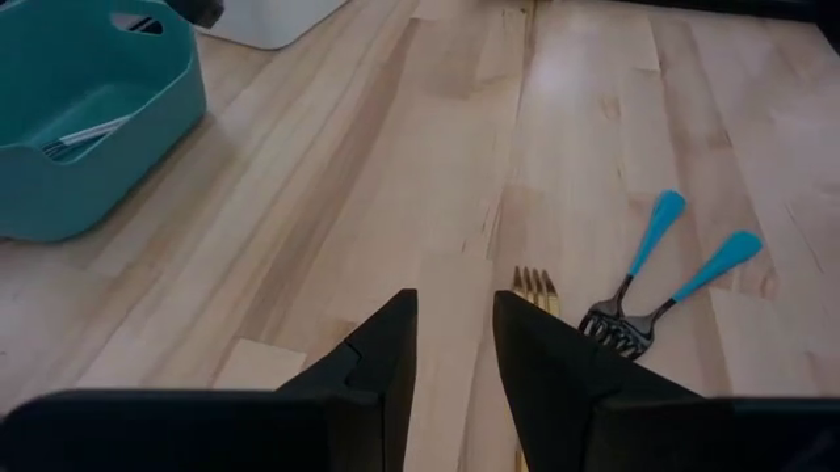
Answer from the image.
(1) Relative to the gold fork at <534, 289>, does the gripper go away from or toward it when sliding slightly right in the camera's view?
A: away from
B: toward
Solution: B
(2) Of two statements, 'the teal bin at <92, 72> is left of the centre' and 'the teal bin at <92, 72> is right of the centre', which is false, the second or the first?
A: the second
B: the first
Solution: A
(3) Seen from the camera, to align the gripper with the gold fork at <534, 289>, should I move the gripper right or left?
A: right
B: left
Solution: A
